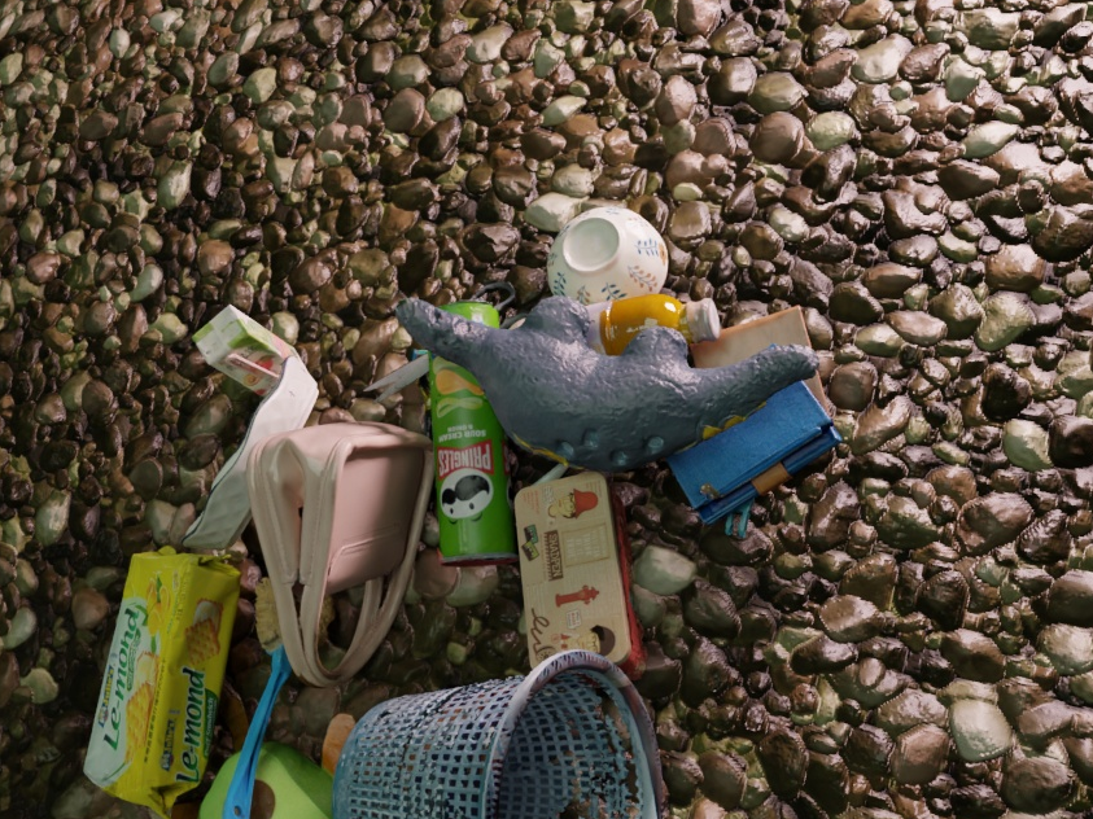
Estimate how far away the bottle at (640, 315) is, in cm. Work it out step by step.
Edge pixels: (588, 331), (718, 311)
Actual size parallel to the image plane ≈ 11.6 cm
Apparent size = √((718 − 588)² + (331 − 311)²) = 132 px
Focal length ≈ 1190 px
Distance from the camera = focal length × actual size / apparent size = 1190 × 11.6 / 132 = 104.6 cm
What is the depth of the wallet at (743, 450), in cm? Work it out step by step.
Edge pixels: (691, 507), (832, 420)
Actual size parallel to the image plane ≈ 13.9 cm
Apparent size = √((832 − 691)² + (507 − 420)²) = 166 px
Distance from the camera = focal length × actual size / apparent size = 1190 × 13.9 / 166 = 99.6 cm
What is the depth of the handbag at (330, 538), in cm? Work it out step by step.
Edge pixels: (340, 422), (340, 684)
Actual size parallel to the image plane ≈ 22.9 cm
Apparent size = 684 − 422 = 262 px
Distance from the camera = focal length × actual size / apparent size = 1190 × 22.9 / 262 = 104.0 cm
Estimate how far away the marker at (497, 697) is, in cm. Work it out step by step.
Edge pixels: (433, 696), (589, 691)
Actual size parallel to the image plane ≈ 13.5 cm
Apparent size = √((589 − 433)² + (696 − 691)²) = 156 px
Distance from the camera = focal length × actual size / apparent size = 1190 × 13.5 / 156 = 103.0 cm
